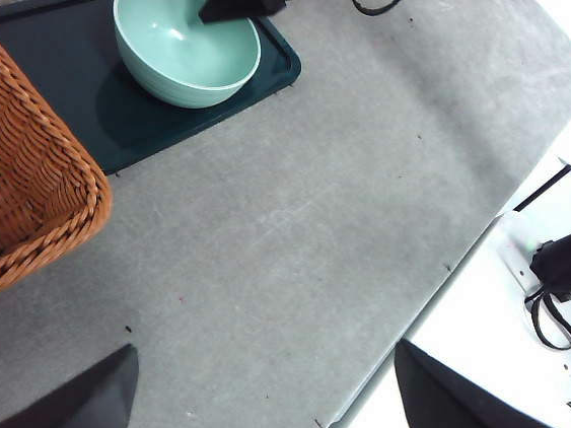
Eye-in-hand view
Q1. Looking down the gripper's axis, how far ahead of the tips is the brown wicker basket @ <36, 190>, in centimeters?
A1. 19.9

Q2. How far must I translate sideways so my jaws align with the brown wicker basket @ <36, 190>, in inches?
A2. left by 6.2

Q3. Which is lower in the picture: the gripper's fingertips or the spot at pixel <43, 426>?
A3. the spot at pixel <43, 426>

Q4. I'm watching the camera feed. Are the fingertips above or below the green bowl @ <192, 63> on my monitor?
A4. below

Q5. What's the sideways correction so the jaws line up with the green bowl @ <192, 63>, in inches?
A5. left by 2.8

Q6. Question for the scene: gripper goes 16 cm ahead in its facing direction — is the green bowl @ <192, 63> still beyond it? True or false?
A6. true

